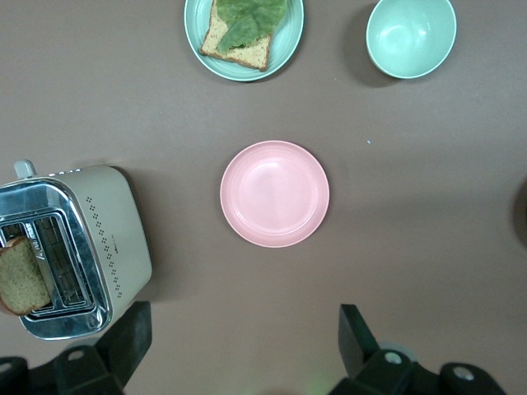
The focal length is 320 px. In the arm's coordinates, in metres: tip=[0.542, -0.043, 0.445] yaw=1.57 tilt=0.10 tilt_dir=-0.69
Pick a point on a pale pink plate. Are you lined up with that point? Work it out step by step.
Pale pink plate: at (274, 192)
Spot straight below the gripper: (275, 195)
Offset right in the image ≈ -0.002 m
Offset up in the image ≈ 0.004 m
Image right, in the arm's axes = (cos(yaw), sin(yaw)) = (cos(1.57), sin(1.57)) = (0.001, 1.000)
Image up, in the arm's axes = (-sin(yaw), cos(yaw)) = (-1.000, 0.001)
Move = offset right × image right + offset up × image up = -0.002 × (0.001, 1.000) + 0.004 × (-1.000, 0.001) = (-0.004, -0.002) m
Goal = tip + move = (0.542, -0.043) + (-0.004, -0.002) = (0.538, -0.045) m
Length of the move = √((-0.004)² + (-0.002)²) = 0.004 m
Lined up (within 0.02 m)? 0.004 < 0.02, so yes
